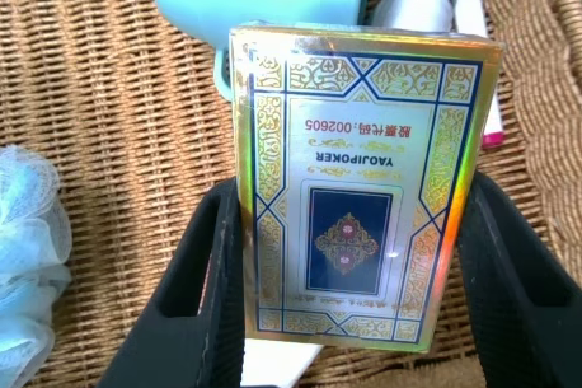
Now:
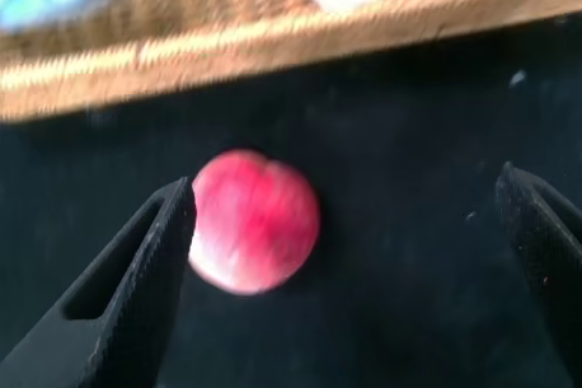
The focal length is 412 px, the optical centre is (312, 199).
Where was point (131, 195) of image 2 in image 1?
out of view
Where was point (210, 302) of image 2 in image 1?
out of view
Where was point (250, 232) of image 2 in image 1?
out of view
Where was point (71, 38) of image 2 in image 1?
out of view
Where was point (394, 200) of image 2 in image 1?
out of view
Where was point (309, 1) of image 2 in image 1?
hidden
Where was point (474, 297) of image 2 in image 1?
out of view
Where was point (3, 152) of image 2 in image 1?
out of view
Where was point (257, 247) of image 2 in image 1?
out of view
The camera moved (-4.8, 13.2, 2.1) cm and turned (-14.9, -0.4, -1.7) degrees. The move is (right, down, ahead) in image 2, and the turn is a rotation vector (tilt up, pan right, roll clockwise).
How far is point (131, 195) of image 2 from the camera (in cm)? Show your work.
Same point in image 1: out of view, so can't triangulate
Depth by eye ≈ 24.4 cm
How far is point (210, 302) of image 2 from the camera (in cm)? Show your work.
Same point in image 1: out of view, so can't triangulate
Depth by eye ≈ 25.1 cm
